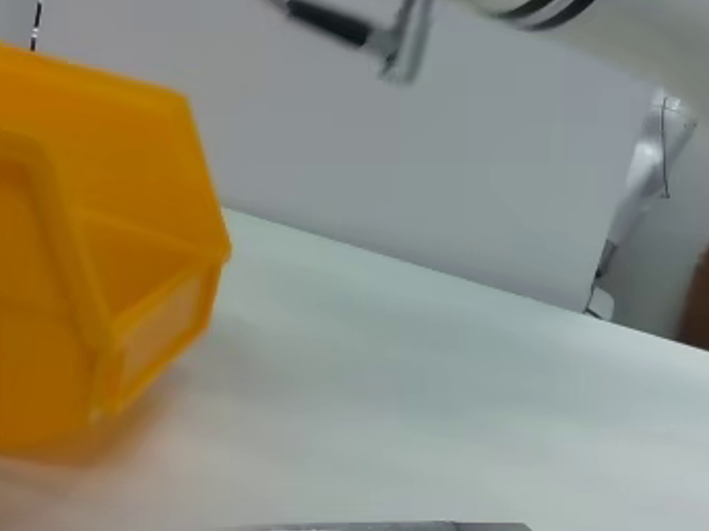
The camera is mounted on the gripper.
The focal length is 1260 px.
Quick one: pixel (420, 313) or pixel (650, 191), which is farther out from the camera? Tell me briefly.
For pixel (650, 191) versus pixel (420, 313), the deeper object is pixel (650, 191).
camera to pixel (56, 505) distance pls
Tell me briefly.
Pixel (56, 505) appears at a camera distance of 41.3 centimetres.
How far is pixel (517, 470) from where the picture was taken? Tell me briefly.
Pixel (517, 470) has a depth from the camera of 53.7 centimetres.
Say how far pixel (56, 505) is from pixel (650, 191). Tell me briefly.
The vector from pixel (56, 505) to pixel (650, 191) has a length of 182.4 centimetres.
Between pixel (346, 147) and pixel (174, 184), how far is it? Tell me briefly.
The distance separating pixel (174, 184) and pixel (346, 147) is roughly 30.4 centimetres.
